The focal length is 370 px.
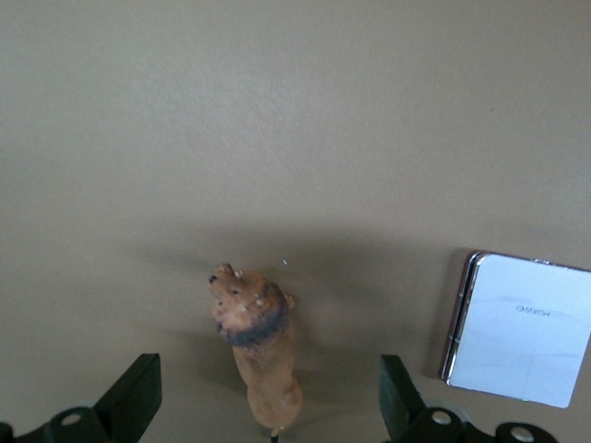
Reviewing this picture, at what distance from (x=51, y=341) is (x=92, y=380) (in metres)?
0.035

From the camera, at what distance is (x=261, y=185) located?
8.71 inches

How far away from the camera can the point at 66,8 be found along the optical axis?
0.686 ft

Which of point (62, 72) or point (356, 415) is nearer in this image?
point (62, 72)

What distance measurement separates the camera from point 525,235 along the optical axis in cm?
22.5

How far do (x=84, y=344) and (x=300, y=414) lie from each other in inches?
5.68

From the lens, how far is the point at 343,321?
231mm

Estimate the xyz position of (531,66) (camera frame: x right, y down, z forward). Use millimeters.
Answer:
(136, -90, 214)

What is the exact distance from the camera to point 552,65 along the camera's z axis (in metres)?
0.213

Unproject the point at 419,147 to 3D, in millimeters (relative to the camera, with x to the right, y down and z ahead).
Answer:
(73, -44, 219)

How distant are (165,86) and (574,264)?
26.9 cm

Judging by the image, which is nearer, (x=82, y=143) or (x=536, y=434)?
(x=536, y=434)

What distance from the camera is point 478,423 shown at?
241mm

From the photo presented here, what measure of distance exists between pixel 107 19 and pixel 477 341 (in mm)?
287

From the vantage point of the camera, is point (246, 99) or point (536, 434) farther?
point (246, 99)

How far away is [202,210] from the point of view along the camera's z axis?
0.223m

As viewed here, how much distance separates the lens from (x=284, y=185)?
0.221 m
